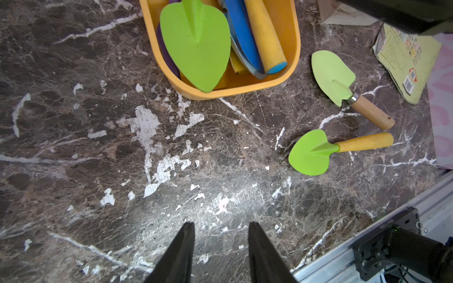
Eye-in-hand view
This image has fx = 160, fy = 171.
In the gripper's forward direction, the gap from the tips to the yellow handle near (366, 142) measures 19cm.
With respect to the gripper tips, the lateral displacement of the yellow handle near (366, 142) is 26cm right.
Measured against the claw, the wooden handle near (374, 113) lies right.
Along where the gripper points, the separation between its tips and the wooden handle near (374, 113) is 21cm.
